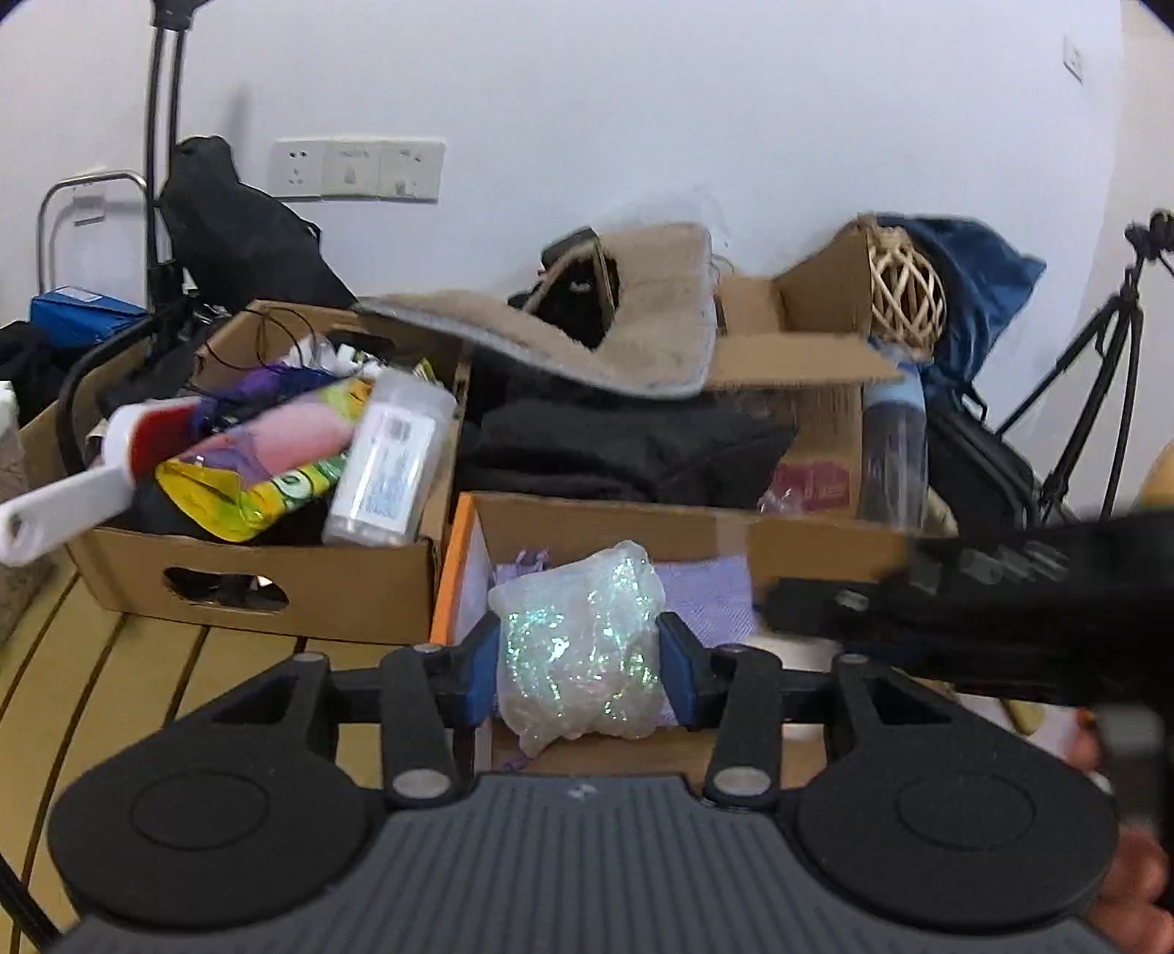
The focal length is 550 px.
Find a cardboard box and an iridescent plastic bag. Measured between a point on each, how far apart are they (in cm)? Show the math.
Cardboard box: at (365, 594), depth ≈ 23.8 cm
Iridescent plastic bag: at (580, 650), depth ≈ 14.4 cm
Gap in the image plane ≈ 10.1 cm
Depth gap = 23.8 - 14.4 = 9.4 cm
Total distance = sqrt(gap in the image plane^2 + depth gap^2) = sqrt(10.1^2 + 9.4^2) = 13.8 cm
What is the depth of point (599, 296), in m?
0.541
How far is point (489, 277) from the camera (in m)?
0.738
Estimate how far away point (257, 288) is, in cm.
46.8
